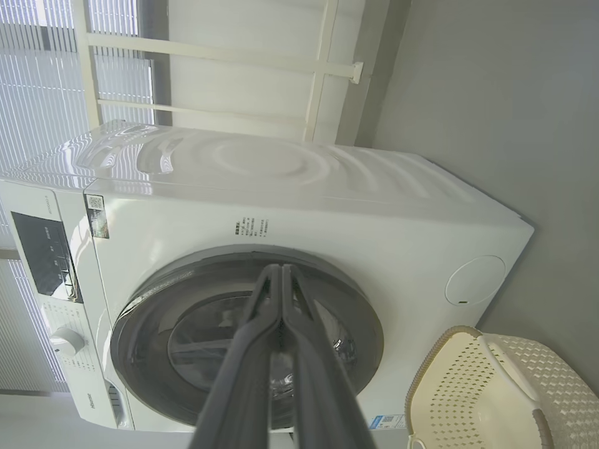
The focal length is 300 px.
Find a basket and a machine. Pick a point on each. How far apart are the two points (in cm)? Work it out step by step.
Basket: at (498, 393), depth: about 52.3 cm
Machine: at (311, 206), depth: about 43.6 cm
Difference in the image plane: about 47.8 cm
Depth difference = 52.3 - 43.6 = 8.7 cm
Total distance = sqrt(difference in the image plane^2 + depth difference^2) = sqrt(47.8^2 + 8.7^2) = 48.6 cm
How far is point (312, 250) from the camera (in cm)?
45.9
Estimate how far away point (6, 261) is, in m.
1.463
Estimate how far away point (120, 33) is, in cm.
102.8
